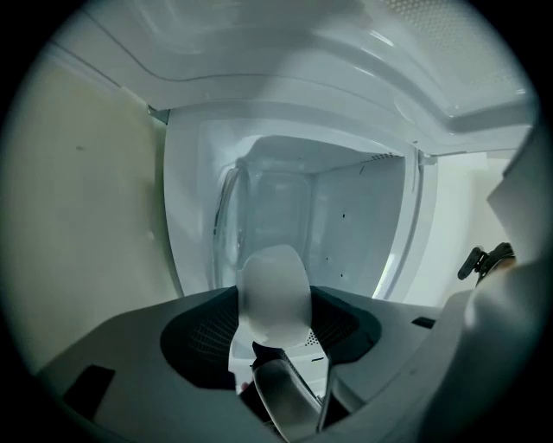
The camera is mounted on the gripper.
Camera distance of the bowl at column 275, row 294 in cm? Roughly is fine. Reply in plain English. Roughly 8 cm.
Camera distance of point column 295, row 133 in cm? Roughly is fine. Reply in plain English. Roughly 9 cm.
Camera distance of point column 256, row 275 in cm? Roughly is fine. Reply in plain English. Roughly 9 cm.
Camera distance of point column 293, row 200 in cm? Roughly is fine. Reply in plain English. Roughly 34 cm.
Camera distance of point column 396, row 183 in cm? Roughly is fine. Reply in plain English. Roughly 10 cm.
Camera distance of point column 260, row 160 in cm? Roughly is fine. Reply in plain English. Roughly 25 cm.
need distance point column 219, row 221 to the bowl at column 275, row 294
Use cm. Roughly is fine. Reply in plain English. About 8 cm, straight-line.
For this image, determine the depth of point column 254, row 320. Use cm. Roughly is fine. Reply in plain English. Maybe 8 cm.
